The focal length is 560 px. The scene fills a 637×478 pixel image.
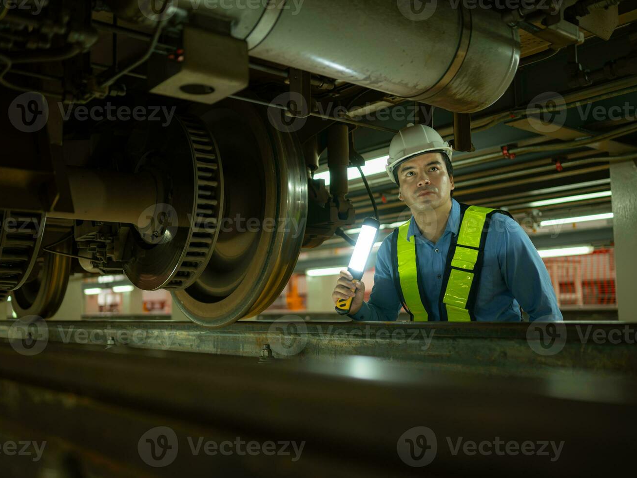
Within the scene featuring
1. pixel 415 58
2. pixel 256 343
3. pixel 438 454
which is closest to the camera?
pixel 438 454

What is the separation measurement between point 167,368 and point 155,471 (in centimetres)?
36

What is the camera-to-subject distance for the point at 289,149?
2.00 meters

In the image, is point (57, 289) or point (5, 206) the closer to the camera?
point (5, 206)

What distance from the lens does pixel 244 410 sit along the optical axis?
1425mm

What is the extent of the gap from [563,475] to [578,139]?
3364mm

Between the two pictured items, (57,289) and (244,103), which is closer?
(244,103)

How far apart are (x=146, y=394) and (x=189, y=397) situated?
22 cm

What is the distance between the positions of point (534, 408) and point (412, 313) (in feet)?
5.36

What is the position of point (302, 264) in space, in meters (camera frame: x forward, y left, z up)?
(11.50, 0.32, -0.52)

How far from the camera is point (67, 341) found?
313 centimetres

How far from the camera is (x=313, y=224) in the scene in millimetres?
2213

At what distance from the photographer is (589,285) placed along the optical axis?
1202cm

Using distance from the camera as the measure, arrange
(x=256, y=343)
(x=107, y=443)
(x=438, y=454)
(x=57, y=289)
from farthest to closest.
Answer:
(x=57, y=289) > (x=256, y=343) > (x=107, y=443) > (x=438, y=454)

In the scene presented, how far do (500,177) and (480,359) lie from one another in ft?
12.3

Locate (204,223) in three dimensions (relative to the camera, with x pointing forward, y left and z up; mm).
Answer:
(1890, 387, 52)

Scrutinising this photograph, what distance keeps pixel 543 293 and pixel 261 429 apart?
1406mm

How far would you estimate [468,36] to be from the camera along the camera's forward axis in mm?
1415

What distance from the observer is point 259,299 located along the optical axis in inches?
77.0

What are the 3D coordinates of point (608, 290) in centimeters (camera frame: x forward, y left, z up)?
(1173, -615, -109)

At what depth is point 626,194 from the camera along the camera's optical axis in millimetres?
4441

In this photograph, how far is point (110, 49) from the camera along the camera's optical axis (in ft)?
6.19
